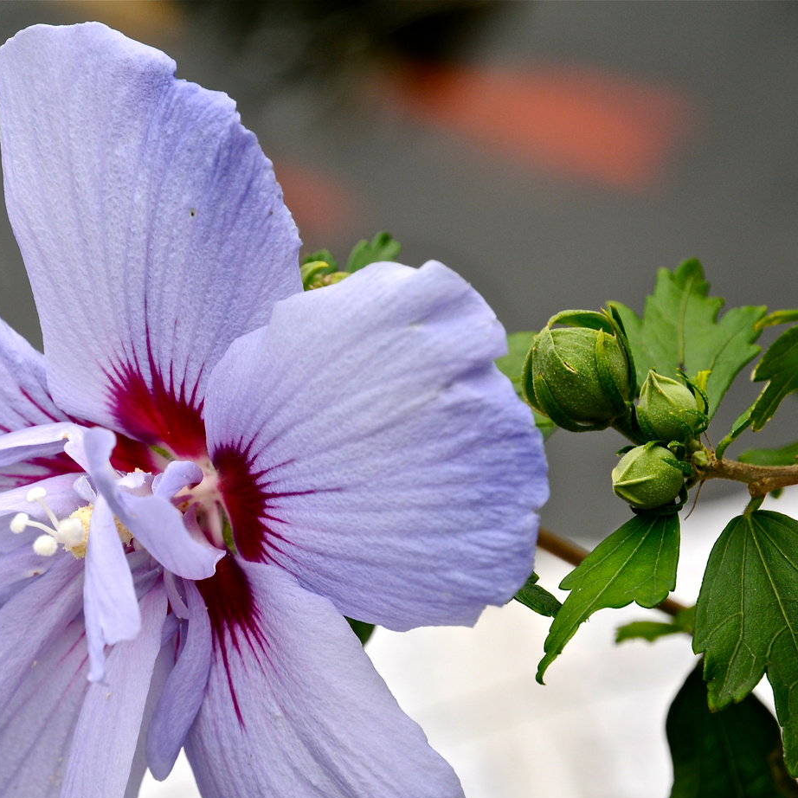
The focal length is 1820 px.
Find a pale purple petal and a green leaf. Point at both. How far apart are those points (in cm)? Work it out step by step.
Pale purple petal: at (136, 222), depth ≈ 22.5 cm
Green leaf: at (617, 577), depth ≈ 23.7 cm
Offset in the image plane ≈ 7.7 cm
Depth offset = 23.7 - 22.5 = 1.2 cm
Straight-line distance = √(offset in the image plane² + depth offset²) = √(7.7² + 1.2²) = 7.8 cm
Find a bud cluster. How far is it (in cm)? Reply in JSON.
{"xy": [616, 400], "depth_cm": 24.0}
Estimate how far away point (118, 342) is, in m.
0.237
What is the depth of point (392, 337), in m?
0.208
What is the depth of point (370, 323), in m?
0.209
